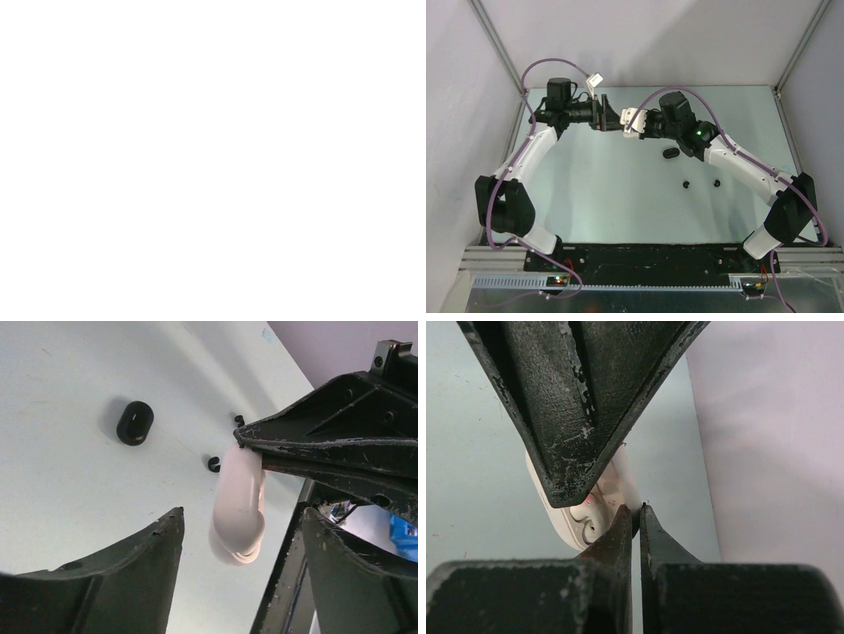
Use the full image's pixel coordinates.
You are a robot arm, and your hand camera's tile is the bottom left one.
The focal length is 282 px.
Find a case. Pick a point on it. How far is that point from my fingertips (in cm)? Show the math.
Where the fingertips would meet: at (243, 514), depth ≈ 14.9 cm
Case: at (236, 517), depth ≈ 13.1 cm
Ahead = object depth − fingertip depth = 13.1 − 14.9 = -1.8 cm
Right of the fingertips ≈ -0.3 cm
Down from the fingertips ≈ -0.1 cm
Total distance = √(ahead² + right² + down²) = √((-1.8)² + (-0.3)² + (-0.1)²) = 1.8 cm
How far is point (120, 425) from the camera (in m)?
0.36
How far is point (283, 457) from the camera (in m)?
0.15
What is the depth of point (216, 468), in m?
0.47
